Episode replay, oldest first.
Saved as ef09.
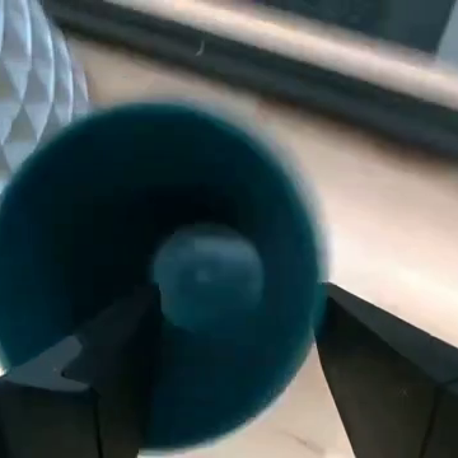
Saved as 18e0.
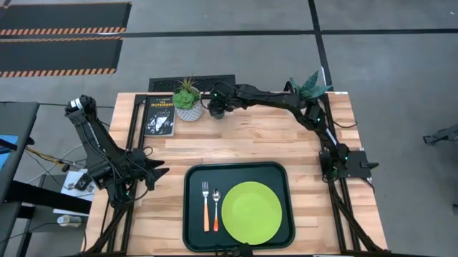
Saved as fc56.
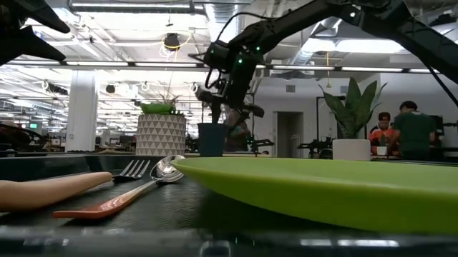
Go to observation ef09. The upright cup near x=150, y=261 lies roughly 59 millimetres from the fingertips.
